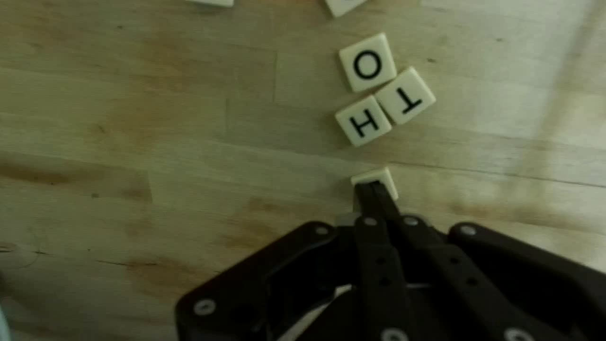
Q1. Find the true width of the tile at <367, 58>. Use mm. Number only.
A1. 19

